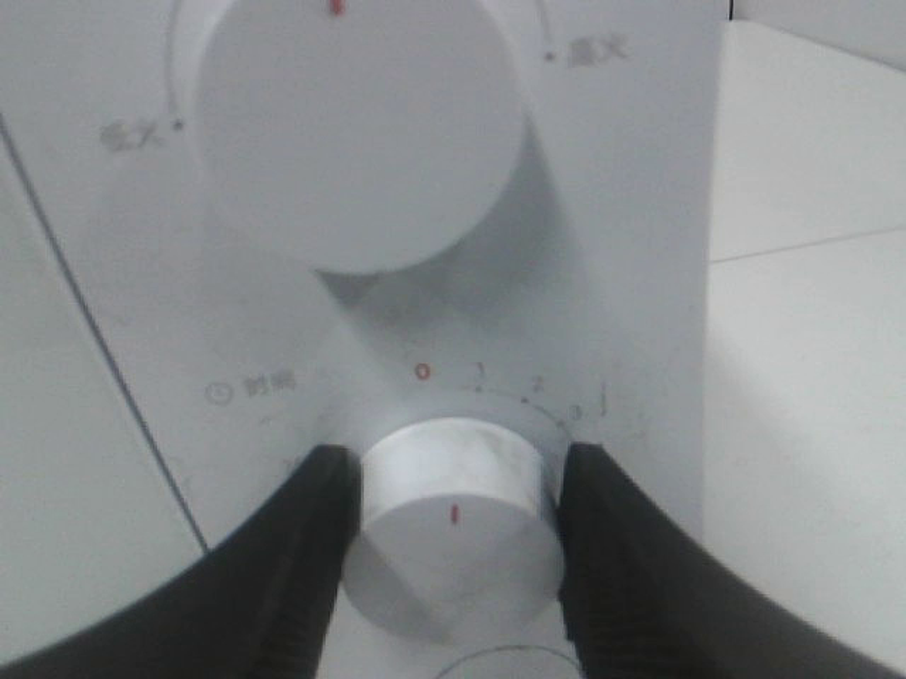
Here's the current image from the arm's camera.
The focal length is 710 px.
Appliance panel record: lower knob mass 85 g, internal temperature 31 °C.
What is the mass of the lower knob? 85 g
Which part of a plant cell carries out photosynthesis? The chloroplast
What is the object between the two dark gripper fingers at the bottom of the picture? A small round knob with a red mark
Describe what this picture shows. A gripper with two dark fingers is positioned around the lower of two round knobs on a pale appliance control panel with printed markings.
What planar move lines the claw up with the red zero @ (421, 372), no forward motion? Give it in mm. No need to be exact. left by 5; up by 24
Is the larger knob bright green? No, the larger knob is a whitish grey.
